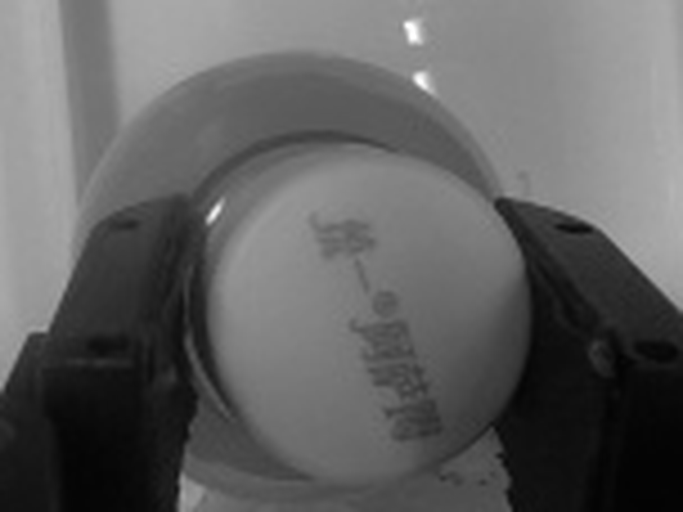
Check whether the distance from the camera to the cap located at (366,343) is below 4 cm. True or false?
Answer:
false
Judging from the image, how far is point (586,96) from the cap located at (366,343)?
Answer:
23.0 cm
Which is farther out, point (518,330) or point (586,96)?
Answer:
point (586,96)
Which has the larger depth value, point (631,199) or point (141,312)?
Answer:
point (631,199)
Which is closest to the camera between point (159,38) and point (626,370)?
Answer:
point (626,370)
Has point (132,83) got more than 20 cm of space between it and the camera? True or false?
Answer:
true
